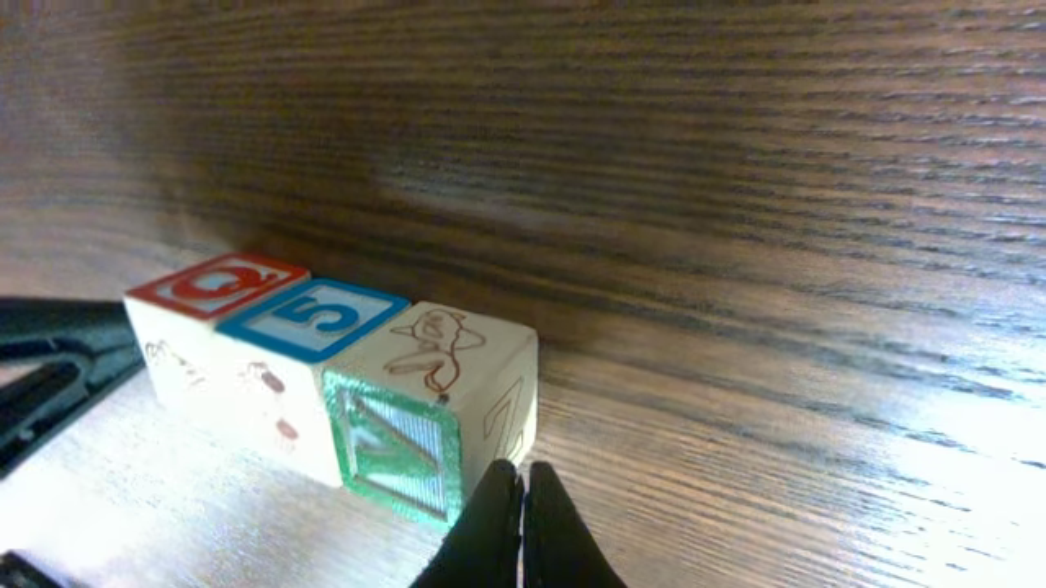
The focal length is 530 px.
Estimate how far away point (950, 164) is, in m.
0.068
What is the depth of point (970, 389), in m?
0.077
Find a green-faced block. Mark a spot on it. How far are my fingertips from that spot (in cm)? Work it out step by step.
Where the fingertips would meet: pixel (517, 486), depth ≈ 9.5 cm
Green-faced block: pixel (429, 400), depth ≈ 8.7 cm
Forward = object depth - fingertip depth = 8.7 - 9.5 = -0.8 cm
Right of the fingertips ≈ -1.4 cm
Down from the fingertips ≈ -1.7 cm
Distance = √(forward² + right² + down²) = √((-0.8)² + (-1.4)² + (-1.7)²) = 2.3 cm
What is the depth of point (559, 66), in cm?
8.6
